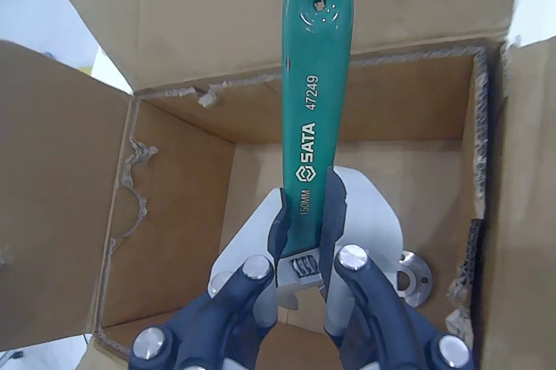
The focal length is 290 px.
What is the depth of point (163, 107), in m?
0.30
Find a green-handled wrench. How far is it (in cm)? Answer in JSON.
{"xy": [311, 103], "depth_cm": 10.8}
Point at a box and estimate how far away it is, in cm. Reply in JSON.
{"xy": [96, 203], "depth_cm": 25.6}
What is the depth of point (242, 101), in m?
0.26
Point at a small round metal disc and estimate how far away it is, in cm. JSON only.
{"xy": [413, 265], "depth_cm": 28.3}
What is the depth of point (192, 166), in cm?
34.7
